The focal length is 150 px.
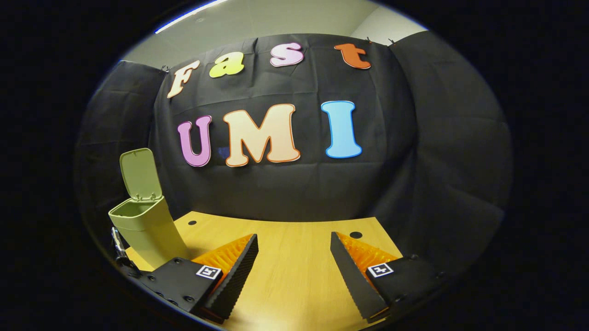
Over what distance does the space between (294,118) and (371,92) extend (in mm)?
453

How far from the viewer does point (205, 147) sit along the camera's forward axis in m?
0.711

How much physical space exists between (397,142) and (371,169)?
228 mm

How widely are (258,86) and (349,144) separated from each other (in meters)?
0.583

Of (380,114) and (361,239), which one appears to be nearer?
(361,239)

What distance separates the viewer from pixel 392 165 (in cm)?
63.7

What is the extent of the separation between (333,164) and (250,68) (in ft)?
2.577

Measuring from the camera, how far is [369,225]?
1.987 feet

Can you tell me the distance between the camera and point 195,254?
15.74 inches

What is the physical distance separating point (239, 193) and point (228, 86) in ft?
2.292

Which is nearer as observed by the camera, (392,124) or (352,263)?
(352,263)

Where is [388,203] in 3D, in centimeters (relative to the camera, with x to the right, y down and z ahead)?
(51.2, 21.1, 66.6)

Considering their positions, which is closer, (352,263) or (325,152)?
(352,263)

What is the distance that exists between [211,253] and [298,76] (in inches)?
33.46

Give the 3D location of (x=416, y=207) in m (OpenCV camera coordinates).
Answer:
(0.718, 0.252, 0.612)

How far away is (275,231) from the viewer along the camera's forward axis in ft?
2.059

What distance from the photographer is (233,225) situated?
674 millimetres

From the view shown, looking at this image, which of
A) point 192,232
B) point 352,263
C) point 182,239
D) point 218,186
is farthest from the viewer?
point 218,186

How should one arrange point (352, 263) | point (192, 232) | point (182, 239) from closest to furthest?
point (352, 263) < point (182, 239) < point (192, 232)

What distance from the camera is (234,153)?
0.708m

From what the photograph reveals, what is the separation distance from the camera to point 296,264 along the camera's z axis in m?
0.410

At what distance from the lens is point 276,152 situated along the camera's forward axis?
27.13 inches

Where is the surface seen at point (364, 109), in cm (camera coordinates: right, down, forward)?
(35.3, -34.5, 62.0)
